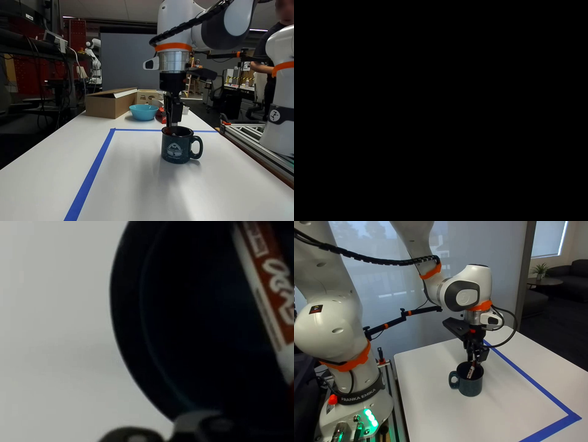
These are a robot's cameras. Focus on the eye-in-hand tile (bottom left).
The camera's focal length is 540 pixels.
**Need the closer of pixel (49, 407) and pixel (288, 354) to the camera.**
Pixel (288, 354) sits closer.

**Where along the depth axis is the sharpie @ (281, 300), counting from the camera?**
18.6 cm, roughly.

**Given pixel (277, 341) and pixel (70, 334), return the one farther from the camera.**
Pixel (70, 334) is the farther one.

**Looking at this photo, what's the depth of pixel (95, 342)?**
I'd say 28.0 cm.

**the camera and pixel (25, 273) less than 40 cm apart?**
yes

